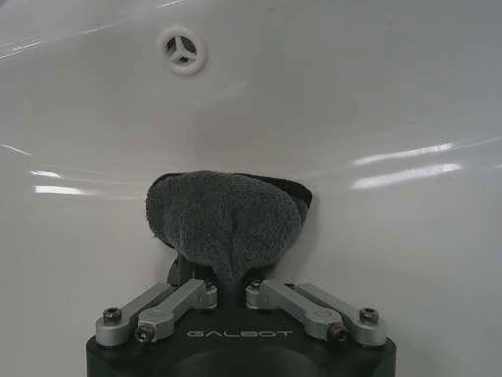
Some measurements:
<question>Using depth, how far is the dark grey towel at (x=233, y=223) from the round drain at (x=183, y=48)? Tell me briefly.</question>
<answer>About 109 mm apart.</answer>
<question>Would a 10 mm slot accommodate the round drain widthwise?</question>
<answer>No.</answer>
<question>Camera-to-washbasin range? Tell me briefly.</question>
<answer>Roughly 197 mm from the viewpoint.</answer>
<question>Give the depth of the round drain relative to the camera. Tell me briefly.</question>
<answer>217 mm, roughly.</answer>
